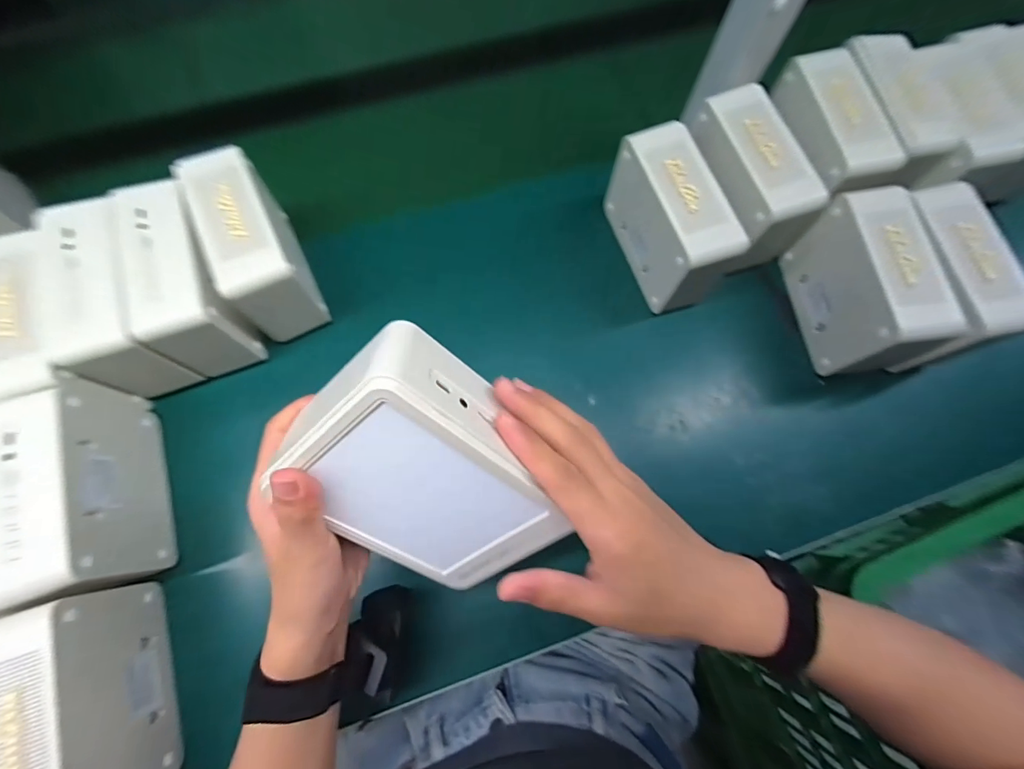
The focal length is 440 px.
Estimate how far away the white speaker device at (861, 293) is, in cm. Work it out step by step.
Endpoints: (838, 195), (906, 360)
Real span ≈ 16.3 cm
Span in pixels = sqrt((906 - 838)^2 + (360 - 195)^2) = 178 px
Depth = focal length * real span / span in pixels = 440 * 16.3 / 178 = 40.3 cm
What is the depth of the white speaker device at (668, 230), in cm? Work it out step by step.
Endpoints: (628, 134), (705, 296)
Real span ≈ 16.8 cm
Span in pixels = sqrt((705 - 628)^2 + (296 - 134)^2) = 179 px
Depth = focal length * real span / span in pixels = 440 * 16.8 / 179 = 41.3 cm
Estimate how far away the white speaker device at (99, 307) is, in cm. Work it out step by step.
Endpoints: (44, 209), (147, 397)
Real span ≈ 18.2 cm
Span in pixels = sqrt((147 - 44)^2 + (397 - 209)^2) = 214 px
Depth = focal length * real span / span in pixels = 440 * 18.2 / 214 = 37.4 cm
